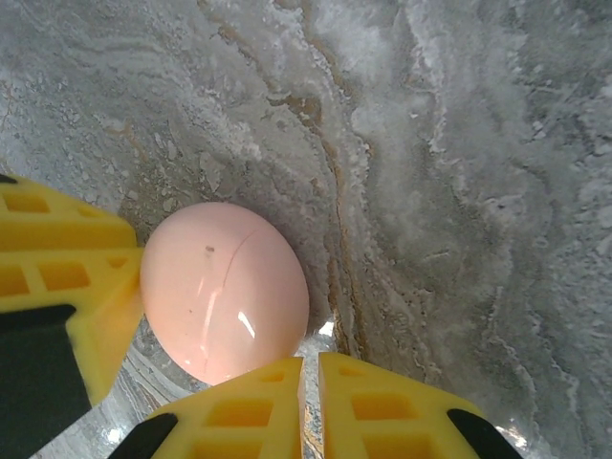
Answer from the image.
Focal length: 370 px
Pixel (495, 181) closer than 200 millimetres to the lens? yes
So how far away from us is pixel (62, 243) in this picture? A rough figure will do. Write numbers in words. ninety-six millimetres
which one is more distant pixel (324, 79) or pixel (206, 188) pixel (206, 188)
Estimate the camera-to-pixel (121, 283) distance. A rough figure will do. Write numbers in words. ninety-four millimetres
